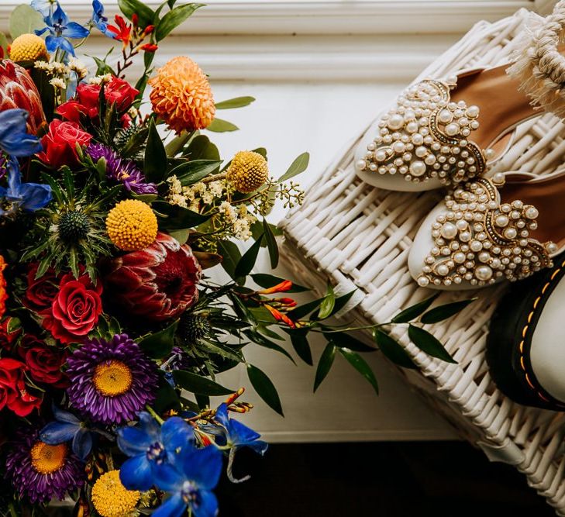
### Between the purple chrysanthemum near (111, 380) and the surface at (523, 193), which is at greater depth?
the surface at (523, 193)

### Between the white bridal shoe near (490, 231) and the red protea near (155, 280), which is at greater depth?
the white bridal shoe

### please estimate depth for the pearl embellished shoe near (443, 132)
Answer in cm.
That's 67.3 centimetres.

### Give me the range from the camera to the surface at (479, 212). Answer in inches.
Roughly 26.4 inches.

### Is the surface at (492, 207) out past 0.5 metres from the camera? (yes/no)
yes

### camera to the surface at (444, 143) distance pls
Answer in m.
That's 0.672 metres.

